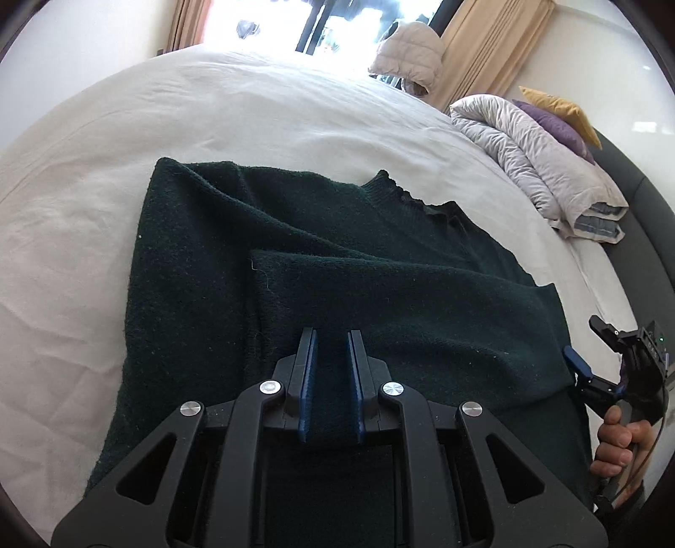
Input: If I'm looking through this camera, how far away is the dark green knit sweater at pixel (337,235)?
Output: 176 millimeters
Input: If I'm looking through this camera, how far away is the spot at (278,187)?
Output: 176 millimeters
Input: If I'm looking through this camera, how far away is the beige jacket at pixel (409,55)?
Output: 1318 millimeters
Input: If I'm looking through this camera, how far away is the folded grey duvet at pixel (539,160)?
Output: 699 millimeters
